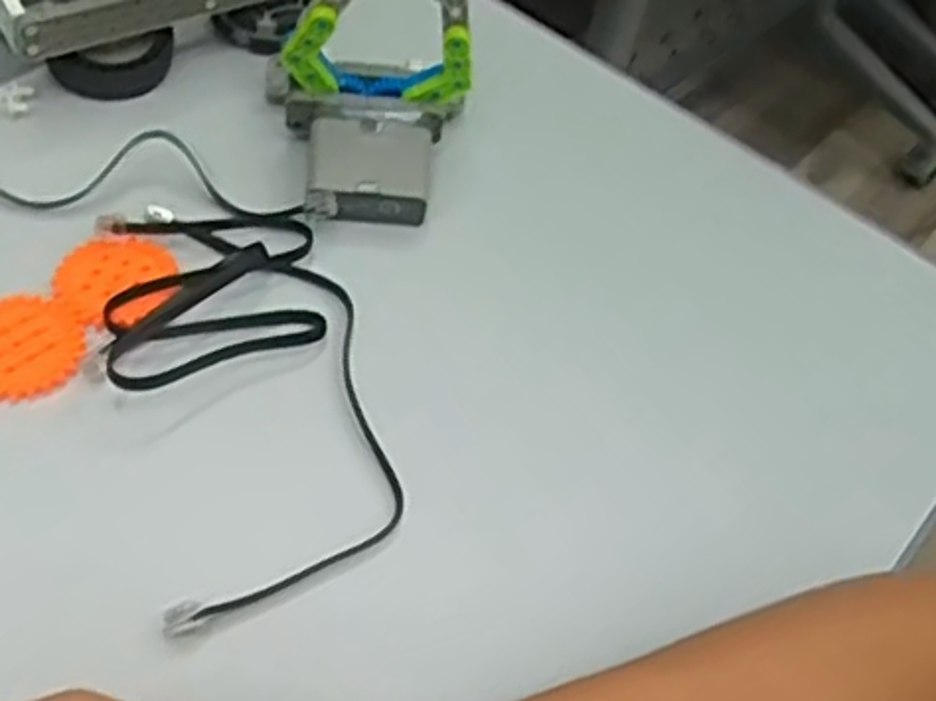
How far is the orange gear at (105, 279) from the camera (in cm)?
46.9
